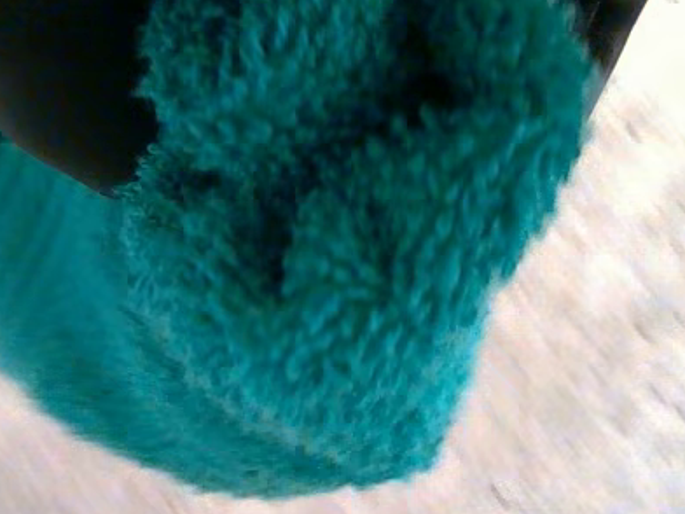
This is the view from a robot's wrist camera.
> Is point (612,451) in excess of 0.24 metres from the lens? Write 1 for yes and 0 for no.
1
